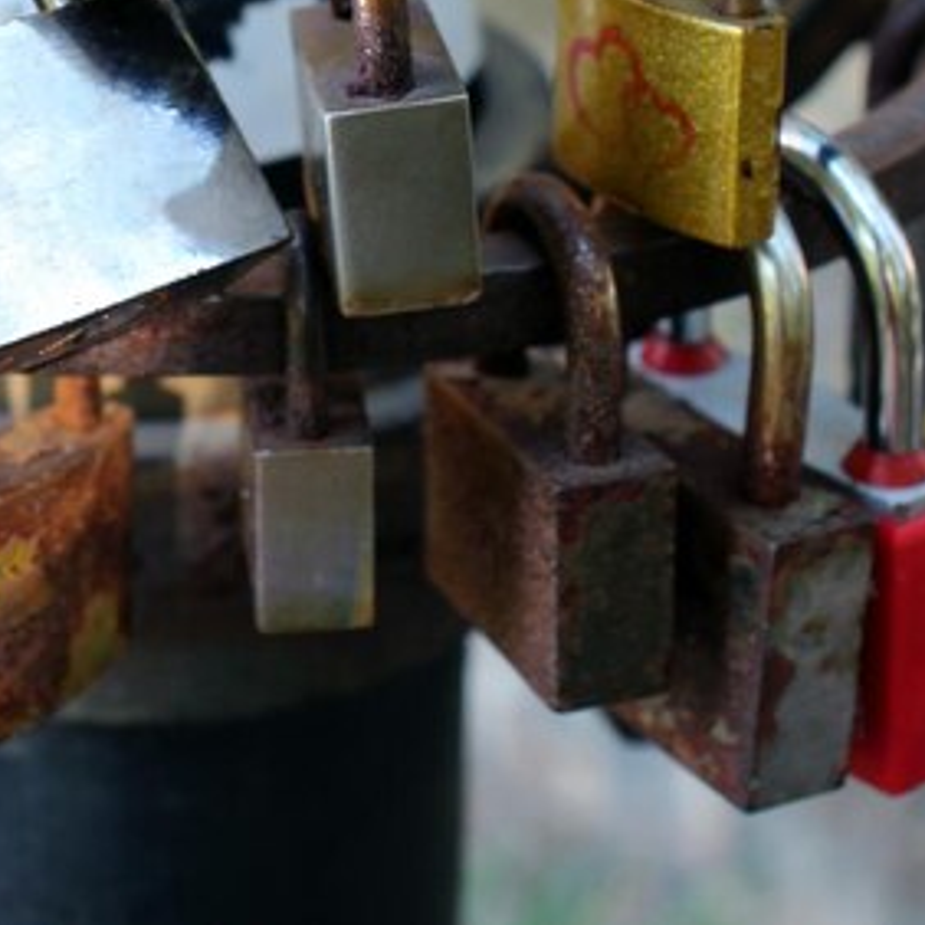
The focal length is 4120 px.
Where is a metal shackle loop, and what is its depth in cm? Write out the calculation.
Pixel: (870, 283)
Endpoints: (808, 123), (920, 447)
Apparent span = sqrt((920 - 808)^2 + (447 - 123)^2) = 343 px
Physical span: about 4.5 cm
Distance = focal length * physical span / apparent span = 4120 * 4.5 / 343 = 54.1 cm
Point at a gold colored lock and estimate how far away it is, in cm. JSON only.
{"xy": [677, 57], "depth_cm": 50.2}
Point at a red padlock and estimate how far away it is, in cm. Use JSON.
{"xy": [900, 506], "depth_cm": 53.6}
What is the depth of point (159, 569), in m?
0.593
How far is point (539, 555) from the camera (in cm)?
52.6
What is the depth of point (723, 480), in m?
0.539
